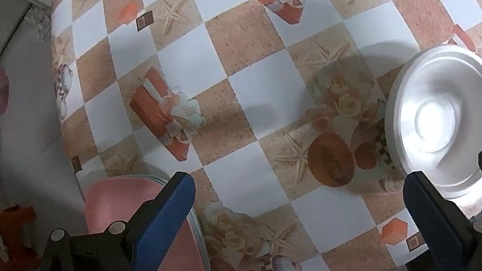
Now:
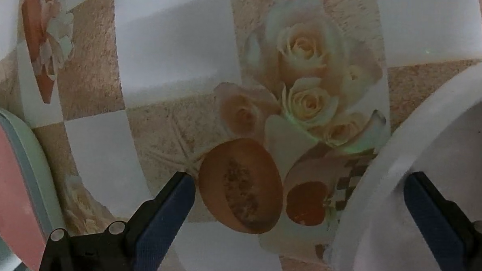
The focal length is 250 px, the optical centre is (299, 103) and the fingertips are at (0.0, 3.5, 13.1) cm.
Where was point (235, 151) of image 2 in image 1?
[322, 140]
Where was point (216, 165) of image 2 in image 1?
[315, 151]
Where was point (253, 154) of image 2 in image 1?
[331, 138]
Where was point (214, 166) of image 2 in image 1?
[314, 152]
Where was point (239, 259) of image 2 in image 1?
[339, 209]
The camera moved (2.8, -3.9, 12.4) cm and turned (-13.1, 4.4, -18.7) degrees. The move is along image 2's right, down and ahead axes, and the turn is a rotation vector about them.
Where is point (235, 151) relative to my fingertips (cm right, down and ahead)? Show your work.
In image 1: (322, 140)
Lens distortion: small
Without the rotation = (322, 140) rotated by (13.1, -4.4, 18.7) degrees = (299, 86)
Disparity in y = 86 − 151 = -65 px
Pixels from centre = 86 − 103 = -17 px
Depth = (focal length × move down − pixels from centre × move ahead) / disparity = (250 × (-3.9) − (-17) × 12.4) / (-65) = (-975 − (-210.8)) / (-65) = -764.2 / (-65) = 11.8 cm
Right of the camera ≈ -3.2 cm
Down from the camera ≈ 2.3 cm
Offset = (right, down, depth) − fingertips = (-3.2, 2.3, 11.8) − (0.0, 3.5, 13.1) = (-3.2, -1.2, -1.3) cm
Would closing now pinch that exact spot? maybe
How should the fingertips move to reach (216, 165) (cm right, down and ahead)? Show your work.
In image 1: (315, 151)
Lens distortion: small
Without the rotation = (315, 151) rotated by (13.1, -4.4, 18.7) degrees = (289, 94)
Disparity in x = 289 − 216 = 73 px
Pixels from centre = 289 − 299 = -10 px
Depth = (focal length × move right − pixels from centre × move ahead) / disparity = (250 × 2.8 − (-10) × 12.4) / 73 = (700 − (-124)) / 73 = 824 / 73 = 11.3 cm
Right of the camera ≈ -4.0 cm
Down from the camera ≈ 3.0 cm
Offset = (right, down, depth) − fingertips = (-4.0, 3.0, 11.3) − (0.0, 3.5, 13.1) = (-4.0, -0.5, -1.8) cm
Would closing now pinch that exact spot? maybe
